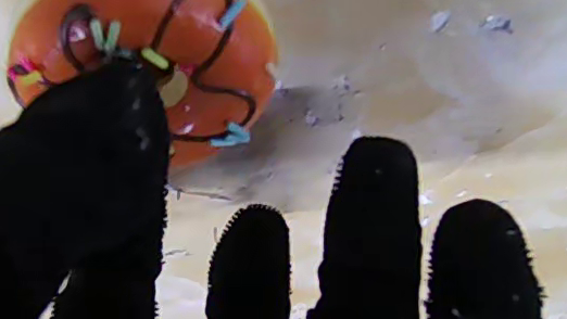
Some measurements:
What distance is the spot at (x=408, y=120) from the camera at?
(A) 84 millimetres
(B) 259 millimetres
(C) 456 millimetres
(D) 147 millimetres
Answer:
D
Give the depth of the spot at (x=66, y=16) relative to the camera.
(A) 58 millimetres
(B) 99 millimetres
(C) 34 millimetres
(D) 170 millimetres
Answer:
B
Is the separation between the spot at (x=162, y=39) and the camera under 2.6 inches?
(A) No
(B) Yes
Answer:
A
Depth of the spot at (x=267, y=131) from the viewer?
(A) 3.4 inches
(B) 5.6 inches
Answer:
B
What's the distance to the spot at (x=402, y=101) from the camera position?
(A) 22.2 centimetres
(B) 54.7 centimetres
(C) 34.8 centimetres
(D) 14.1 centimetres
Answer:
D
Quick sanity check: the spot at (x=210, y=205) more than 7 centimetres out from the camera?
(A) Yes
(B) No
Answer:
A
